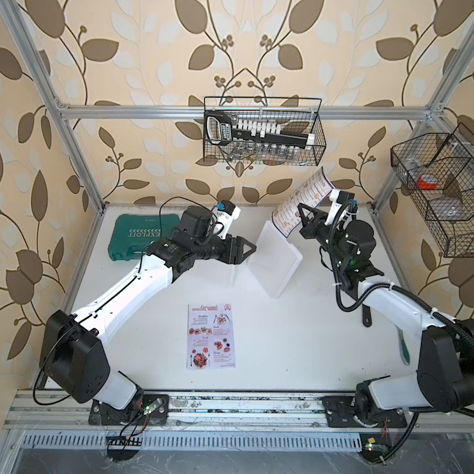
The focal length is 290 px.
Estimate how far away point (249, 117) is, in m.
0.93
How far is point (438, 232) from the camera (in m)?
0.66
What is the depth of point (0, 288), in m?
0.72
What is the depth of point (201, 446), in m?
0.71
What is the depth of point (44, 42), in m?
0.80
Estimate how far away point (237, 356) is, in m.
0.85
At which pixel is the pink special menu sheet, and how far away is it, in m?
(210, 337), 0.881 m
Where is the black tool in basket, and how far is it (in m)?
(220, 130), 0.869 m
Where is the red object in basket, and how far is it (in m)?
(425, 181), 0.820 m
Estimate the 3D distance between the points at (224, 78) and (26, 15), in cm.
54.2
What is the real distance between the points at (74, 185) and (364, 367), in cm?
113.7
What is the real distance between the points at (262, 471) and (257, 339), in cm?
31.0
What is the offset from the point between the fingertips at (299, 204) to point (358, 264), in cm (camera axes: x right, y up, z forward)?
10.0, -15.2, -12.9
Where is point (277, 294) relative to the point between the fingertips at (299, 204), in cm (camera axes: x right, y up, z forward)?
-3.6, -27.5, 13.5
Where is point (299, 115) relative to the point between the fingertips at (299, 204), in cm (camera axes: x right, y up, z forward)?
3.2, 29.3, 12.2
